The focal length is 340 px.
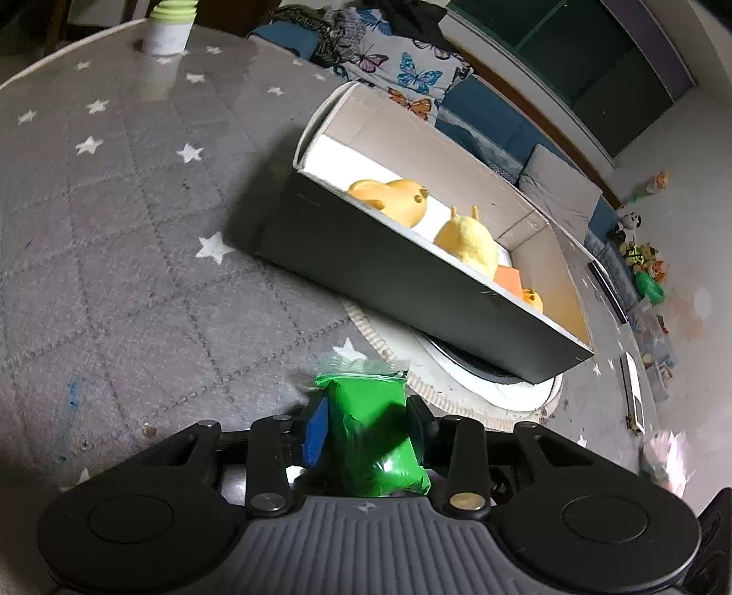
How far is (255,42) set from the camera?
393 mm

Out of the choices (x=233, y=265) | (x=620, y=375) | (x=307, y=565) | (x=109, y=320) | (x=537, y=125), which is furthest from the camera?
(x=537, y=125)

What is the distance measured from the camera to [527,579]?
39 mm

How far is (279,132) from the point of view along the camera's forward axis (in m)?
0.284

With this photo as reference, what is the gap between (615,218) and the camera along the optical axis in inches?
78.52

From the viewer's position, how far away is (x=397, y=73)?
3.989 feet

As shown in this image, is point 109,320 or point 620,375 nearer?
point 109,320

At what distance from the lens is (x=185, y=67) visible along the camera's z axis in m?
0.271

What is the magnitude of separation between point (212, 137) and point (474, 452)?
292 millimetres

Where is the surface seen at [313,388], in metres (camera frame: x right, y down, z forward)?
(-0.030, 0.036, 0.181)

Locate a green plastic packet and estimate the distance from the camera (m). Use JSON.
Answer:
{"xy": [372, 435], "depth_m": 0.147}

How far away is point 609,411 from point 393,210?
0.402 m

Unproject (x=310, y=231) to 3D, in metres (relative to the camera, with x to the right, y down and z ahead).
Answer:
(-0.031, -0.049, 0.177)

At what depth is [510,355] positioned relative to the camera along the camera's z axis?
0.259m

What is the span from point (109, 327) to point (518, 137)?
2126 millimetres

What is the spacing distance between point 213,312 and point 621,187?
10.536 feet

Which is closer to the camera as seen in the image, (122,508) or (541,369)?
(122,508)

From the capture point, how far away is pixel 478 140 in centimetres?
165.4

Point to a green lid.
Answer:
(174,12)

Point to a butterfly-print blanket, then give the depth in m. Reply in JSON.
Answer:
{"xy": [403, 67], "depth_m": 1.204}
